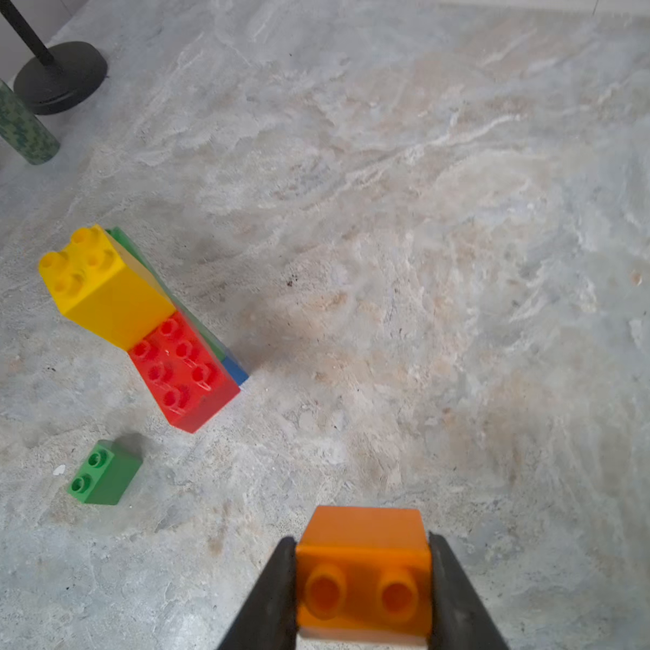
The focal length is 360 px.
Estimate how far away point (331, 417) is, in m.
0.261
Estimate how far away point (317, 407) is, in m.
0.265
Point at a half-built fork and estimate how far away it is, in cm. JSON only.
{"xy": [151, 332], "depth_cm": 18.4}
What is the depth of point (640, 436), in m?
0.231
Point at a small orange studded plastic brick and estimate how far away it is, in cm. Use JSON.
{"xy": [364, 567], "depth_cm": 8.1}
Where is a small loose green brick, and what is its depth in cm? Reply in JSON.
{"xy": [105, 472], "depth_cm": 23.8}
